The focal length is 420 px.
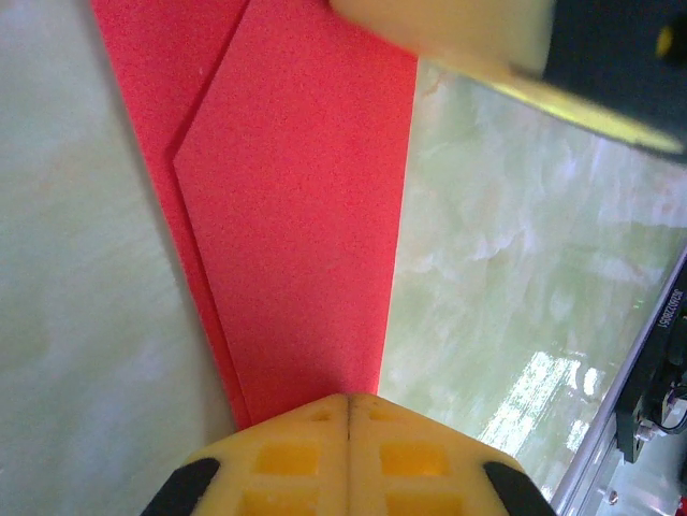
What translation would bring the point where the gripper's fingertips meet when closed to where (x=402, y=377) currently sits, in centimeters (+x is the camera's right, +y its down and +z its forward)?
(1.4, 0.1, 1.3)

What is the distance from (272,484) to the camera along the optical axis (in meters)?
0.059

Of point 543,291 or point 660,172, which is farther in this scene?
point 660,172

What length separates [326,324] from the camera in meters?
0.084

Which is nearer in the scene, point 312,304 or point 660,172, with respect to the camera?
point 312,304

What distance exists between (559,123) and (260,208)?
0.395ft

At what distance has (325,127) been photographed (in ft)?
0.244

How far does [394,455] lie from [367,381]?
0.024 m

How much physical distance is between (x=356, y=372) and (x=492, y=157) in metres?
0.071

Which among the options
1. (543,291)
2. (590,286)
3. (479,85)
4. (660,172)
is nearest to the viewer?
(479,85)

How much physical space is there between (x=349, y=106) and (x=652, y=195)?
0.792ft

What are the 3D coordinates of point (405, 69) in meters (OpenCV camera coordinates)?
(0.012, -0.038, 0.085)

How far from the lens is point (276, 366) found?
7.7 centimetres

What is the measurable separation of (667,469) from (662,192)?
42.1 centimetres

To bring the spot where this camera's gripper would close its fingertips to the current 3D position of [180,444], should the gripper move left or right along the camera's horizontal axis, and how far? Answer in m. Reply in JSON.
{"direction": "left", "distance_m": 0.028}

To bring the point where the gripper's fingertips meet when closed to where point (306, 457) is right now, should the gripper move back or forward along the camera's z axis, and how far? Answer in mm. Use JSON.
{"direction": "back", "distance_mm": 24}

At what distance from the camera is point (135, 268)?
0.060 m

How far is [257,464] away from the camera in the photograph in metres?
0.066

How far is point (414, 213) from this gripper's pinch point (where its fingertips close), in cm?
4.3

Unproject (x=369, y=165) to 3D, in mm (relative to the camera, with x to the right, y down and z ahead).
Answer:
(5, -18, 84)

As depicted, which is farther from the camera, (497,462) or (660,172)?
(660,172)

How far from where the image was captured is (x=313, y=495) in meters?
0.057

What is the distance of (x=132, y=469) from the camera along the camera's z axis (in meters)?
0.065

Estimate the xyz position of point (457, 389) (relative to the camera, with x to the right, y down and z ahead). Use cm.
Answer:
(3.5, 4.0, 12.9)

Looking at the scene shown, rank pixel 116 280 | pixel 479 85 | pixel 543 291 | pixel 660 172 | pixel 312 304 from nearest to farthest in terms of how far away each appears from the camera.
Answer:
pixel 116 280 < pixel 312 304 < pixel 479 85 < pixel 543 291 < pixel 660 172

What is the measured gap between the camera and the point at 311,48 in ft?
0.228

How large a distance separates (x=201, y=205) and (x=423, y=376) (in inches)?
3.10
